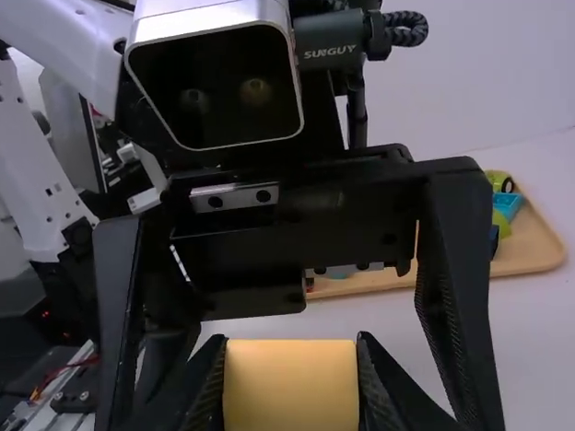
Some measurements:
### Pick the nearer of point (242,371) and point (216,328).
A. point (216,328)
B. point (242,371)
B.

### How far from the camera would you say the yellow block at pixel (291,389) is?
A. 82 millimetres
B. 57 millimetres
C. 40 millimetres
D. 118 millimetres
A.

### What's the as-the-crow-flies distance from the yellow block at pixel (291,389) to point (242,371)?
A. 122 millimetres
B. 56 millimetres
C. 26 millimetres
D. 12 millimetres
D.

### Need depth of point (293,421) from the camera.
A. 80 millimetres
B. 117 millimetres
A.

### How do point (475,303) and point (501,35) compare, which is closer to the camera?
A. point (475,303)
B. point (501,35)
A.

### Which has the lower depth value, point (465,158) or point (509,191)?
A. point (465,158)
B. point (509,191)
A.

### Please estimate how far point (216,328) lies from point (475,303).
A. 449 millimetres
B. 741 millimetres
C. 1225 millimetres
A.

